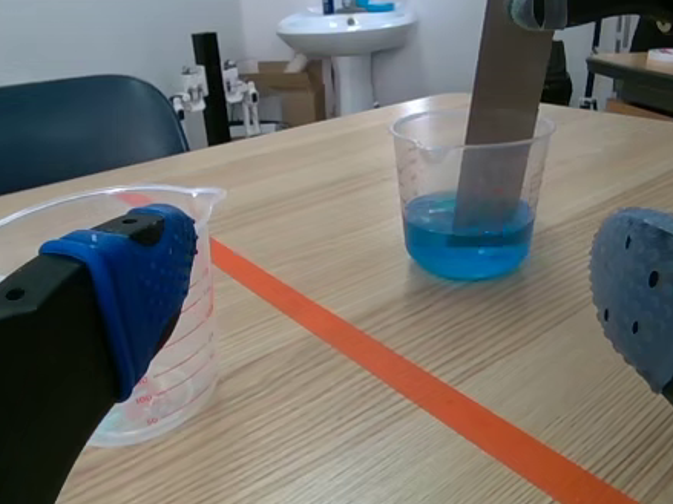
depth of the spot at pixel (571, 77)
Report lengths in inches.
About 98.1 inches.
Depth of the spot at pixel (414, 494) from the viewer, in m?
The depth is 0.217 metres.
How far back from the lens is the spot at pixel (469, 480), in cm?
Depth: 22.2 centimetres.
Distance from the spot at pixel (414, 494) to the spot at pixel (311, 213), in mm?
Around 289 millimetres, point to point.
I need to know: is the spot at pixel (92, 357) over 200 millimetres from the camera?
no
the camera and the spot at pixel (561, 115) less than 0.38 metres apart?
no
